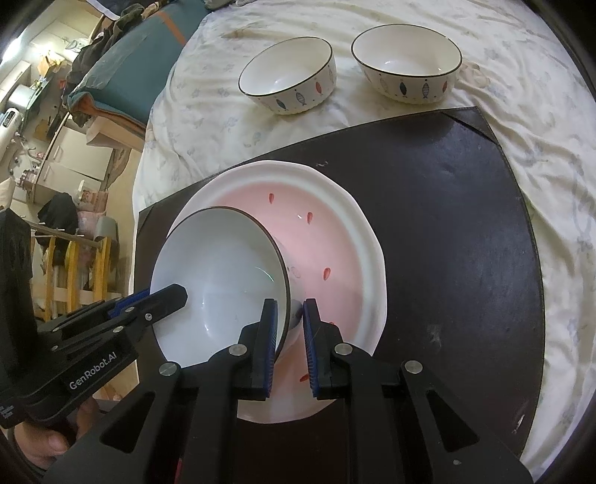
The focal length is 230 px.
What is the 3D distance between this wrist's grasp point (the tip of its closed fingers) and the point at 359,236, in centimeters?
5.9

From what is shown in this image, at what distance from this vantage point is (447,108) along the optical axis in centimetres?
15.2

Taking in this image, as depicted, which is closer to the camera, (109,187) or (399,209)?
(399,209)

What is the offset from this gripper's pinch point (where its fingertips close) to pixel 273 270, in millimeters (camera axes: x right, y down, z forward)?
(-11, -22, 16)

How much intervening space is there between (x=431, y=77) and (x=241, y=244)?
20.2 cm

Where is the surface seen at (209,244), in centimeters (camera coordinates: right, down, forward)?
(-5.6, -0.2, 15.4)

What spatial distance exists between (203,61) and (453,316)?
1.949ft

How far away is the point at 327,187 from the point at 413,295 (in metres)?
0.10

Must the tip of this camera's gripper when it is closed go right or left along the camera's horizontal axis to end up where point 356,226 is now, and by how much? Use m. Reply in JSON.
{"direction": "right", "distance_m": 0.039}

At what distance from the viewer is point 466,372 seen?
0.364 feet

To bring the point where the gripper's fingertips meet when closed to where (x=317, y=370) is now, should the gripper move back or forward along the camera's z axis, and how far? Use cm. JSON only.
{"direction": "back", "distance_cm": 6.0}

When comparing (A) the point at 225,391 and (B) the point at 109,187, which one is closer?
(A) the point at 225,391

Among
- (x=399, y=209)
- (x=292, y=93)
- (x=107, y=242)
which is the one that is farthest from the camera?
(x=107, y=242)

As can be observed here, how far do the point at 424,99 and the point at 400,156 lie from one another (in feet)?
0.22

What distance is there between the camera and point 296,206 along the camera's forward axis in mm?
168

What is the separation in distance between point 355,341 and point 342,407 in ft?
0.25

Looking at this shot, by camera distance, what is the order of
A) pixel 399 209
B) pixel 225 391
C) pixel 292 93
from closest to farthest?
pixel 225 391 < pixel 399 209 < pixel 292 93

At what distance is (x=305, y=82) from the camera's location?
0.17 meters

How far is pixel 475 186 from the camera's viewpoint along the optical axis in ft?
0.44

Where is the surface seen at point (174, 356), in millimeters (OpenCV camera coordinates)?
(-81, 77, 135)

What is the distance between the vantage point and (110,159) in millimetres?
1780

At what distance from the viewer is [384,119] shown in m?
0.18

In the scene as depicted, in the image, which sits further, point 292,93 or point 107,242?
point 107,242

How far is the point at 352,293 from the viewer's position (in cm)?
13.6

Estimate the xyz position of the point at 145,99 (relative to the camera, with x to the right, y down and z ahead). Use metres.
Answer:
(-0.326, -0.337, 0.362)

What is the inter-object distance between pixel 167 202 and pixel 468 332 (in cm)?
36.3

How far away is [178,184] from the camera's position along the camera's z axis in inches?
11.15
